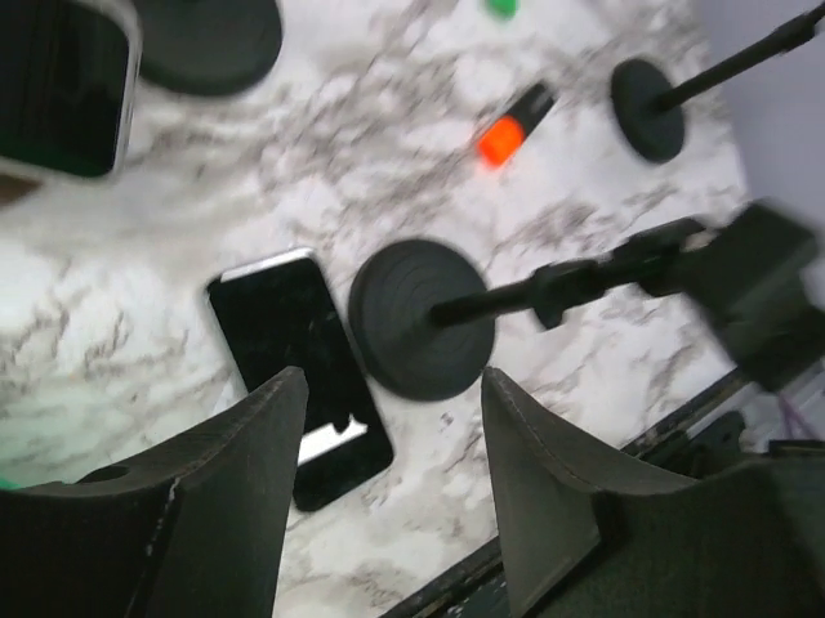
Suppose the phone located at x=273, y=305 gets nudged to the left in the picture; would it end up more centred? no
Which way should the phone slide to get farther from the centre of the photo, left or right? left
